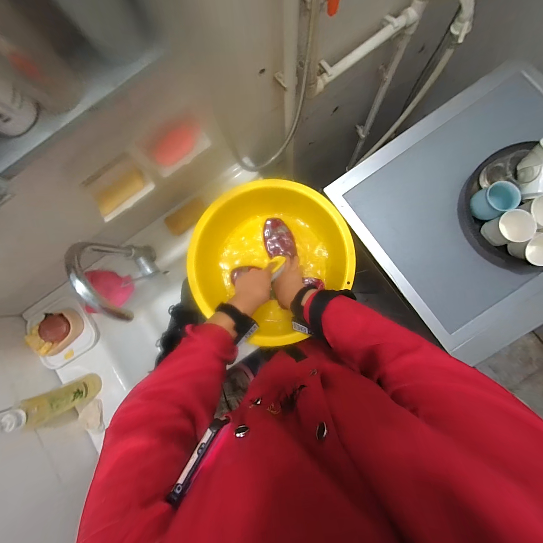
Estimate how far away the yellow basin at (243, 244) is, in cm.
59.8
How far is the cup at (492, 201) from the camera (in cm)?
51.6
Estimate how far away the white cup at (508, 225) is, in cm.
51.1
